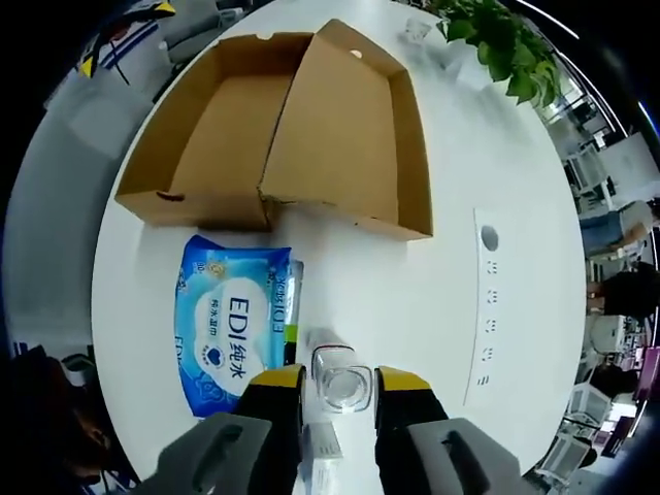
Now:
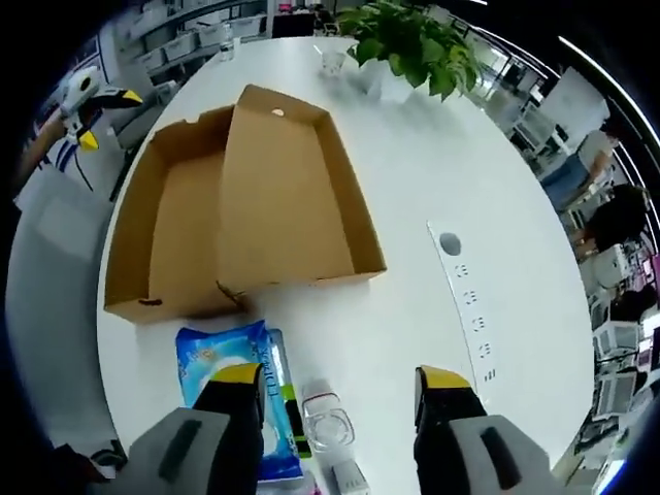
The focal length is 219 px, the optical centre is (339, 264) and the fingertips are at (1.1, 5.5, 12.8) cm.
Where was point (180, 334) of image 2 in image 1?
[192, 242]
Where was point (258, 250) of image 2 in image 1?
[312, 168]
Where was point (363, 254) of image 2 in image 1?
[413, 211]
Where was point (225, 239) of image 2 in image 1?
[277, 148]
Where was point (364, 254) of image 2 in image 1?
[414, 212]
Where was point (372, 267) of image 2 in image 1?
[419, 228]
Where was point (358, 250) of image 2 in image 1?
[407, 206]
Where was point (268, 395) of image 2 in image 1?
[272, 331]
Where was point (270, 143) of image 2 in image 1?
[344, 77]
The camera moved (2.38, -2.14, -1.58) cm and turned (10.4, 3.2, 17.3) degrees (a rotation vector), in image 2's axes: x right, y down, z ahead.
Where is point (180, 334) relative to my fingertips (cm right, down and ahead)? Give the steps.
Same point in image 1: (192, 242)
Lens distortion: too large to triangulate
Depth by eye ≈ 17.1 cm
Right of the camera ≈ -16.1 cm
Down from the camera ≈ 7.1 cm
Offset = (right, down, depth) - fingertips = (-16.1, 7.1, 17.1) - (1.1, 5.5, 12.8) = (-17.2, 1.6, 4.3) cm
Would closing now pinch that exact spot? no
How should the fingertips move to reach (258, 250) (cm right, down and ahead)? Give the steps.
Same point in image 1: (312, 168)
Lens distortion: too large to triangulate
Depth by eye ≈ 18.4 cm
Right of the camera ≈ -7.2 cm
Down from the camera ≈ -1.3 cm
Offset = (right, down, depth) - fingertips = (-7.2, -1.3, 18.4) - (1.1, 5.5, 12.8) = (-8.3, -6.8, 5.6) cm
Would closing now pinch that exact spot? no
